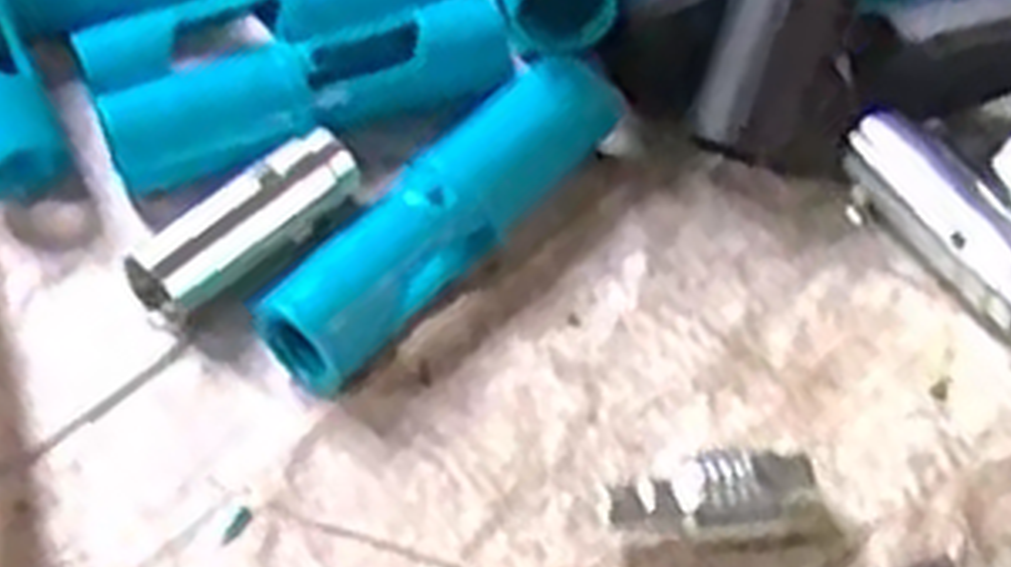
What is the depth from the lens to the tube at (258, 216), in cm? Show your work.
Edge pixels: (136, 297), (353, 153)
Real size parallel to the image plane ≈ 7.3 cm
Size in pixels = √((353 − 136)² + (297 − 153)²) = 260 px
Focal length ≈ 1880 px
Distance = focal length × real size / size in pixels = 1880 × 7.3 / 260 = 52.8 cm
